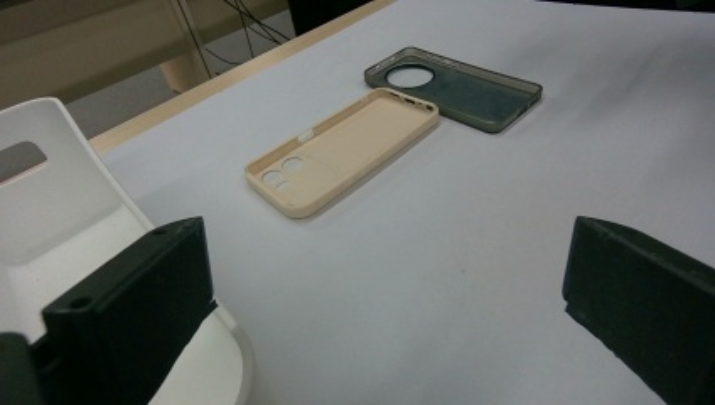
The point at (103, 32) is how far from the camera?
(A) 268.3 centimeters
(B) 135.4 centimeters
B
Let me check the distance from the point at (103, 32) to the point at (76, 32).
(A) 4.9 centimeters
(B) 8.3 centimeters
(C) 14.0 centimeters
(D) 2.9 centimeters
B
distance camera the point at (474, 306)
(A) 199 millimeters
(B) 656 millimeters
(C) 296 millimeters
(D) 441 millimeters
A
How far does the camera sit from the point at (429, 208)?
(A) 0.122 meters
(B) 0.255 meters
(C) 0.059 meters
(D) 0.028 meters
B
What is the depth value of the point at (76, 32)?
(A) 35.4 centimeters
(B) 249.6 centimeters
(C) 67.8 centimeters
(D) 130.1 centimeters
D
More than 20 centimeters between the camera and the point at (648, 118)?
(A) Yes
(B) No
A
